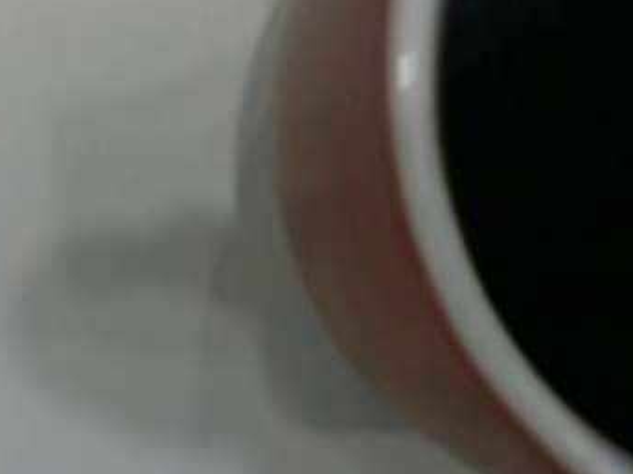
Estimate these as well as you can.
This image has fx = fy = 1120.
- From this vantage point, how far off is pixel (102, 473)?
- about 7.4 inches
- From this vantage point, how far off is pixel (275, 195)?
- about 7.4 inches
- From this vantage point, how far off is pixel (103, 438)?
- about 7.4 inches
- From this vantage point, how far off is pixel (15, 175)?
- about 7.3 inches
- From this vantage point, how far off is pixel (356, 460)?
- about 7.4 inches
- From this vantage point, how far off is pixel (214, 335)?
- about 7.4 inches
